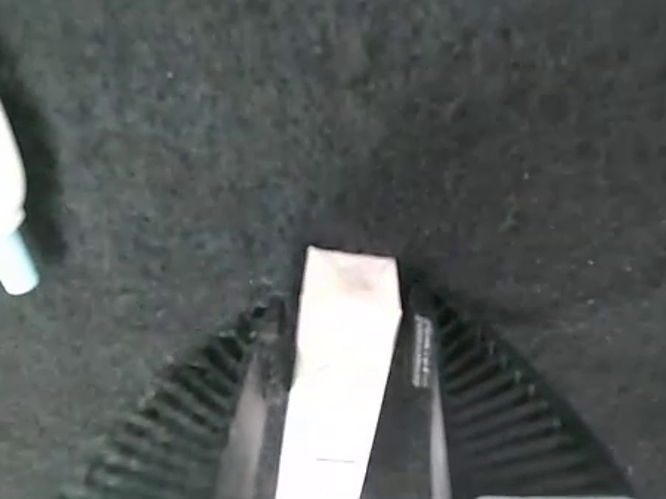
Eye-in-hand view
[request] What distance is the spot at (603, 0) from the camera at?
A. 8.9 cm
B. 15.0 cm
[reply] A
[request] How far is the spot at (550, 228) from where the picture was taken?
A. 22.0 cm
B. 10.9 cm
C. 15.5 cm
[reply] B
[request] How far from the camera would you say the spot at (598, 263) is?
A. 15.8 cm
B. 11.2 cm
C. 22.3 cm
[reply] B
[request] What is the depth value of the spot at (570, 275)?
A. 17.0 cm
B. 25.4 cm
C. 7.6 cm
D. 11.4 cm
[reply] D
